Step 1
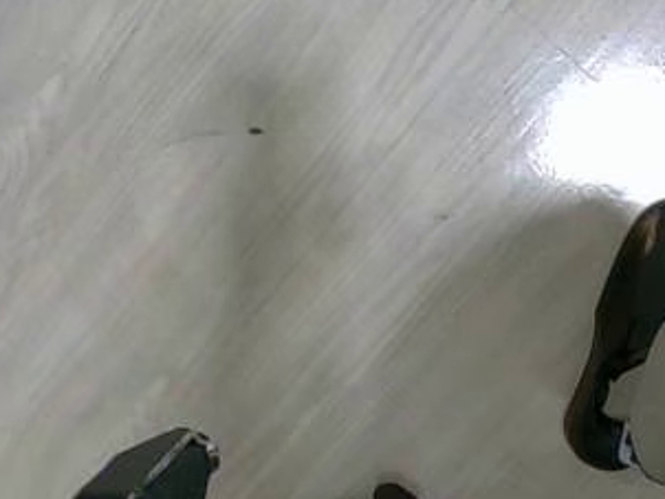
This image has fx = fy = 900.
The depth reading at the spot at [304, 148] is 625 mm.
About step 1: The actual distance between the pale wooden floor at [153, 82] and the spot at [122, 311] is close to 164 mm.
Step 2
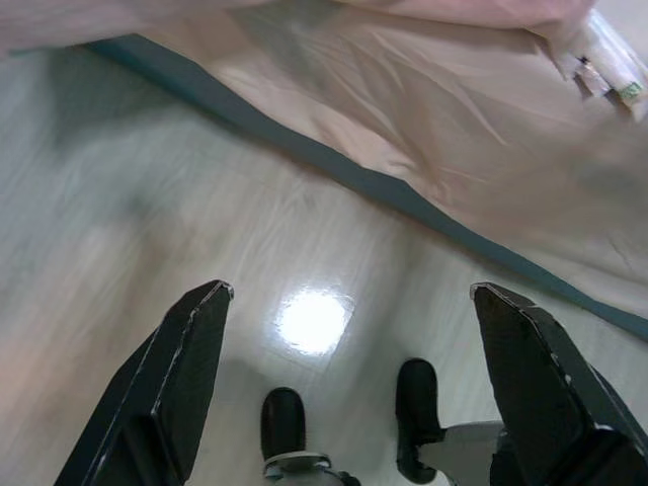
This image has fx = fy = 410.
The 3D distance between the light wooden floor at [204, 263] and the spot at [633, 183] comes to 560 mm.
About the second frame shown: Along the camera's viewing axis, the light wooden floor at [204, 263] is 661 mm out.
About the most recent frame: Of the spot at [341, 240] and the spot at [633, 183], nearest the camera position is the spot at [633, 183].
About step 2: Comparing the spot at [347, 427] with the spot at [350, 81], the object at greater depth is the spot at [347, 427].
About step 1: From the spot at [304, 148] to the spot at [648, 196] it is 233 mm.
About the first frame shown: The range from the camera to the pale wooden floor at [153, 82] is 642 mm.
